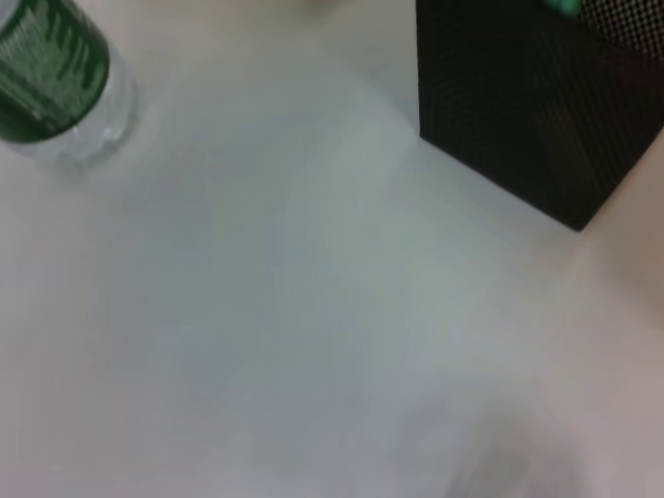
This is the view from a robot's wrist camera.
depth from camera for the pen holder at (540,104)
177 millimetres
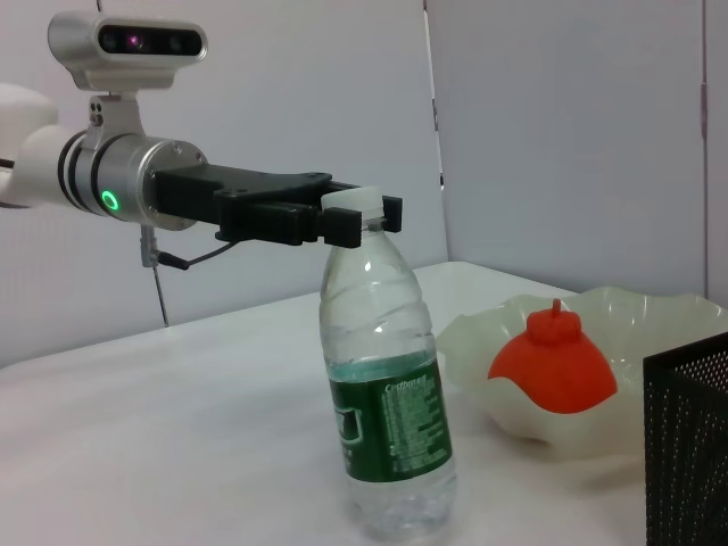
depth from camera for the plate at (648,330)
540 millimetres
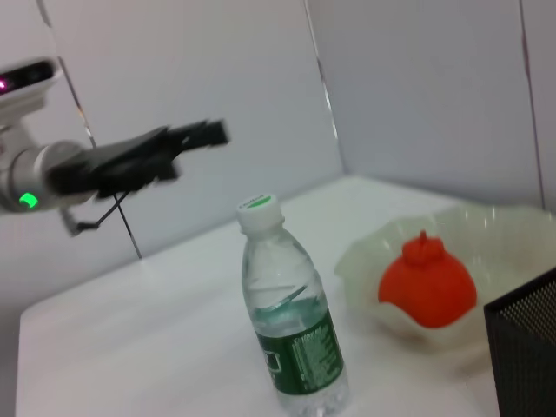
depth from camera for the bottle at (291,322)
376 millimetres
